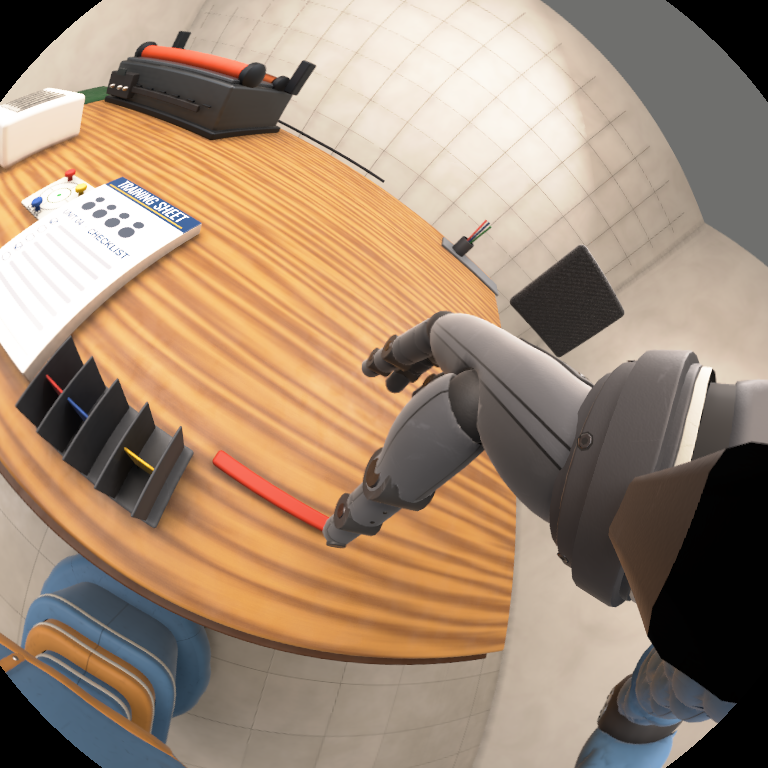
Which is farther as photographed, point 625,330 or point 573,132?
point 625,330

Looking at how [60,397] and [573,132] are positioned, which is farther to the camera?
[573,132]

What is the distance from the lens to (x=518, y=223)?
1778mm

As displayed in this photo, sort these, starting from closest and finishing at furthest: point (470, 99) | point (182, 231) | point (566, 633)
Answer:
point (182, 231) → point (566, 633) → point (470, 99)

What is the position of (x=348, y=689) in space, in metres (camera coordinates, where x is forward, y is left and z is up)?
(0.667, 0.141, -1.214)

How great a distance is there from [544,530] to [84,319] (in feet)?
7.190

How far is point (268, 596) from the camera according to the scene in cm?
25.9

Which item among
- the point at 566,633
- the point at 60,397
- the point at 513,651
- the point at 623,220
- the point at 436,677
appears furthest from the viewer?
the point at 623,220

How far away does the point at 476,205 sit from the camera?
1.770 meters

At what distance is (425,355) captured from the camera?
0.499 feet

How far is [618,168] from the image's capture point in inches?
45.68

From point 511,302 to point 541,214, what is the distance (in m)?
1.091

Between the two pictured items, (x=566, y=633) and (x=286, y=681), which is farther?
(x=566, y=633)

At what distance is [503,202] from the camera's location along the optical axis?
1.694 m

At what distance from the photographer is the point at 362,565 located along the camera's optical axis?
1.143ft

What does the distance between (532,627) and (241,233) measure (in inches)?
86.61

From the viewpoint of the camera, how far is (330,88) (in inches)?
49.12

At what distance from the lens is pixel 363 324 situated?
594 mm

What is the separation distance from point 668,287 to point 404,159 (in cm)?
225.5

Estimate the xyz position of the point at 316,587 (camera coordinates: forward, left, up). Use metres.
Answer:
(0.297, 0.087, -0.261)

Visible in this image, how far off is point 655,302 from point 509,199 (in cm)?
139.8

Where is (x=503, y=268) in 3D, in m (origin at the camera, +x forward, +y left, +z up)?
(2.085, -0.980, 0.947)

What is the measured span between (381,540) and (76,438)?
40.9 centimetres
